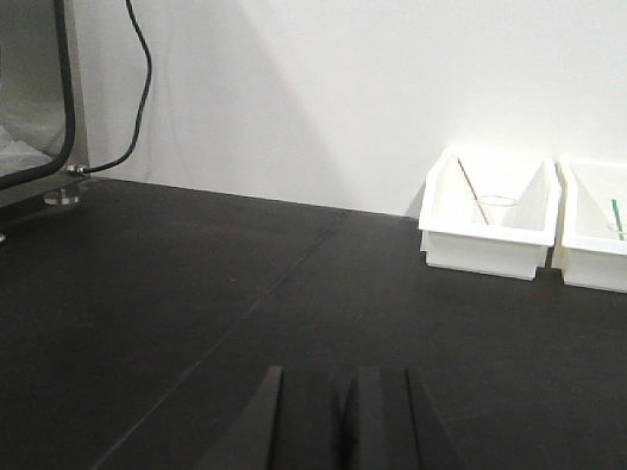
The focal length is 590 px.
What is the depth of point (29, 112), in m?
0.802
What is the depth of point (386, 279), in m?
0.672
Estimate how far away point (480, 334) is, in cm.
55.5
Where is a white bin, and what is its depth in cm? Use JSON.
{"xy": [500, 235], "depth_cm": 68.7}
